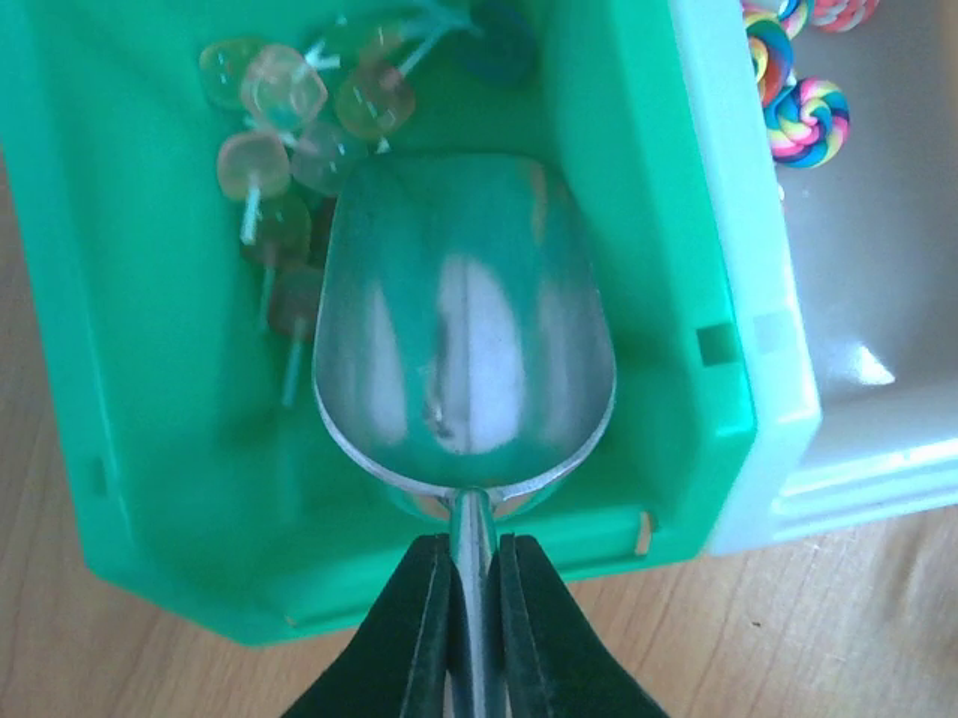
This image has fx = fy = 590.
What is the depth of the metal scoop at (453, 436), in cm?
11.4
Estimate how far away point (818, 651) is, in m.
0.180
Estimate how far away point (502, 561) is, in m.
0.081
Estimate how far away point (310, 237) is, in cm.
17.2
